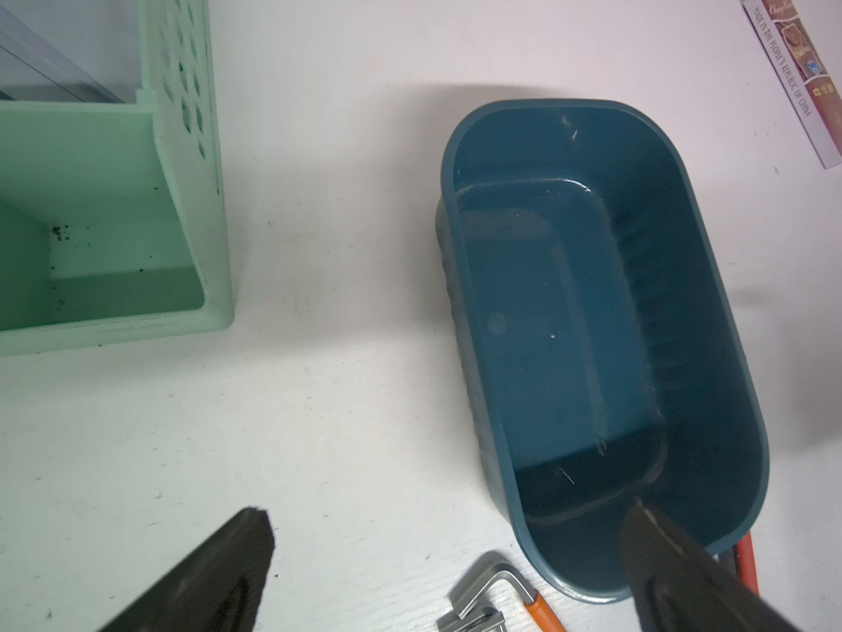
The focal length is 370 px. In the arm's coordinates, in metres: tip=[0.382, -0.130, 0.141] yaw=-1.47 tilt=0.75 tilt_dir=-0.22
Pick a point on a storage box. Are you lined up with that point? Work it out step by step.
Storage box: at (689, 305)
Where the gripper would land if lowered vertically: (385, 456)
Gap right in the image ~ 0.194 m
Gap up in the image ~ 0.087 m
Image right, in the arm's axes = (cos(yaw), sin(yaw)) = (cos(-1.47), sin(-1.47)) = (0.101, -0.995)
Image up, in the arm's axes = (-sin(yaw), cos(yaw)) = (0.995, 0.101)
Move = gap right * image right + gap up * image up = 0.194 * (0.101, -0.995) + 0.087 * (0.995, 0.101) = (0.106, -0.184) m
New position = tip + move = (0.382, -0.130) + (0.106, -0.184) = (0.488, -0.314) m
Length of the move = sqrt(0.106**2 + (-0.184)**2) = 0.212 m
Lined up (within 0.02 m)? 0.212 >= 0.02, so no
